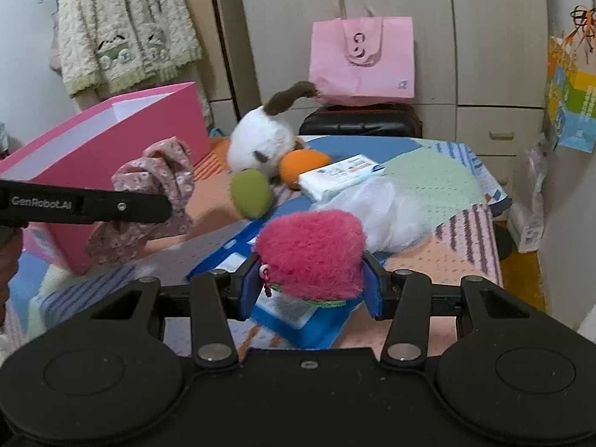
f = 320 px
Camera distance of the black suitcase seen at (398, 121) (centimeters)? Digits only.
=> 86.0
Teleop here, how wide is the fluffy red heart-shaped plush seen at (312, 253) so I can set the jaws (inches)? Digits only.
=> 1.7
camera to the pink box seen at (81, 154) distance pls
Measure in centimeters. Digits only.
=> 24.7
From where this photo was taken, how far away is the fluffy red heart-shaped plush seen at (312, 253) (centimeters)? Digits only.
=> 12.6
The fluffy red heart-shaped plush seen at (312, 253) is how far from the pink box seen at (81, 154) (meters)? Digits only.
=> 0.256
